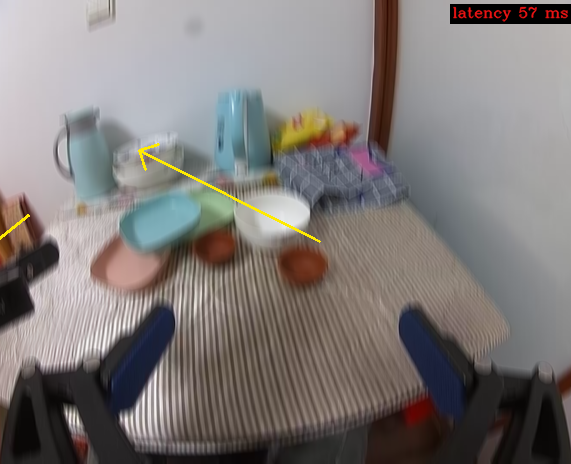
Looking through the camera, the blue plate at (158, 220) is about 44.0 centimeters away.
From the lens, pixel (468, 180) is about 47.6 centimeters away.
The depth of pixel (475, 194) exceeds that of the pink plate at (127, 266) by 6.7 centimeters.
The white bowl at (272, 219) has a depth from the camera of 46.6 centimeters.
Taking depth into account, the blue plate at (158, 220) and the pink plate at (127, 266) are 10.0 centimeters apart.
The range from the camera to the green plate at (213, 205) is 52.9 centimeters.
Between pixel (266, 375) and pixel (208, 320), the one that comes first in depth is pixel (266, 375).
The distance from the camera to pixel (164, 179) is 56.4 centimeters.
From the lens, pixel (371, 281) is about 37.5 centimeters away.
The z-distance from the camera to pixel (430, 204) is 62.7 centimeters.
